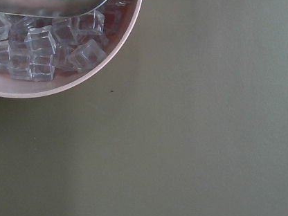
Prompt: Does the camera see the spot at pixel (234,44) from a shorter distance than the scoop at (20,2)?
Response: no

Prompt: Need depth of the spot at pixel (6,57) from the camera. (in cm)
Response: approximately 28.9 cm

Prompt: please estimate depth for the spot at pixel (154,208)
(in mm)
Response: approximately 362 mm

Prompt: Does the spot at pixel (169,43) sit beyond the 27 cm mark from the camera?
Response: yes

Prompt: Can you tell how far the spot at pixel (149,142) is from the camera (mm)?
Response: approximately 358 mm

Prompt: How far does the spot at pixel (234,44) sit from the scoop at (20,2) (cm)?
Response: approximately 23.0 cm

